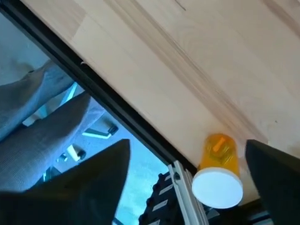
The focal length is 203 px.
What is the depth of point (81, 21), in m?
0.21
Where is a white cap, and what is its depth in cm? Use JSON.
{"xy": [221, 170], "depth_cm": 17.1}
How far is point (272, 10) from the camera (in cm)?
16.2
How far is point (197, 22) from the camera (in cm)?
18.0
